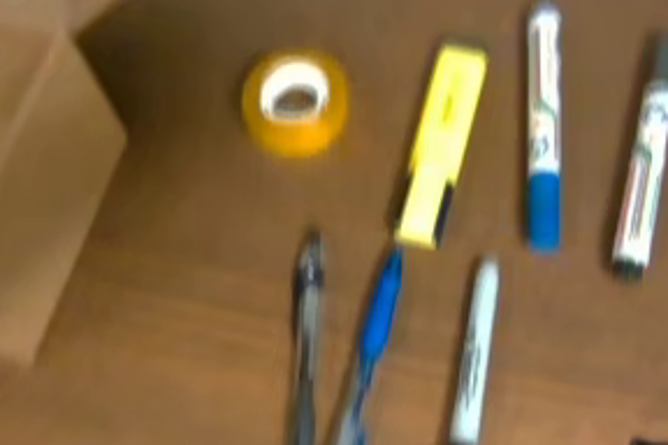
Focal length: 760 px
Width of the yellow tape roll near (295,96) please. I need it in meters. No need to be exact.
Maybe 0.06m.
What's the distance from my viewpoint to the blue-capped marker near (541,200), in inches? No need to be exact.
Depth: 15in.
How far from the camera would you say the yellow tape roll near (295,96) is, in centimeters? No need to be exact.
That's 42cm.
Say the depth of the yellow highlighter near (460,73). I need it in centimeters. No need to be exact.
Around 40cm.
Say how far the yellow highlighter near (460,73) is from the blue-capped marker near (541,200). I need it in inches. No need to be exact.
It's about 3in.
